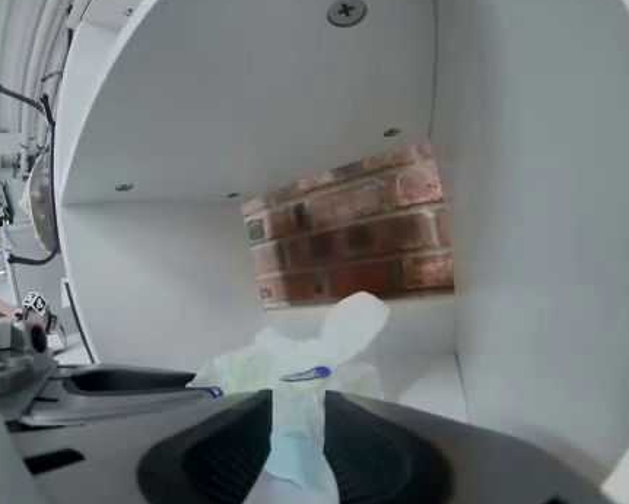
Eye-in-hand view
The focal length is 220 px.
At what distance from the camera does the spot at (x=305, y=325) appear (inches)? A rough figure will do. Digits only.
12
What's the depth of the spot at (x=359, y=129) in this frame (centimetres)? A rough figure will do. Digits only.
18
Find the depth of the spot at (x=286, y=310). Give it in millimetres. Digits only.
319
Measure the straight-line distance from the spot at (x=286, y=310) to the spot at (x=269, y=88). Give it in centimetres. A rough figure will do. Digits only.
28
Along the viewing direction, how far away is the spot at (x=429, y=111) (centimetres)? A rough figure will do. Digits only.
16
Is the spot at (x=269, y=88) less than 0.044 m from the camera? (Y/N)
N
